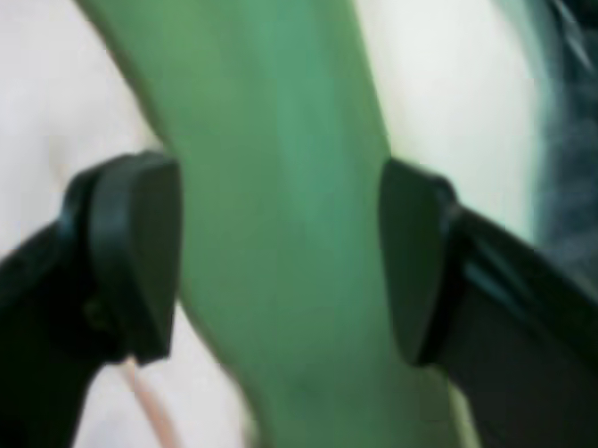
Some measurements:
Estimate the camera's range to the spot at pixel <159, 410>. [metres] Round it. 0.21 m
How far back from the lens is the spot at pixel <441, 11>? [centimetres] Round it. 28 cm
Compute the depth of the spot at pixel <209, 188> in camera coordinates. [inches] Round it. 9 in
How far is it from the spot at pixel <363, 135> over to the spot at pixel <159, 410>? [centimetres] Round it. 16 cm
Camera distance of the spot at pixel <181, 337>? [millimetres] 214 mm
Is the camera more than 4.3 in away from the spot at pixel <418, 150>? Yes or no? yes
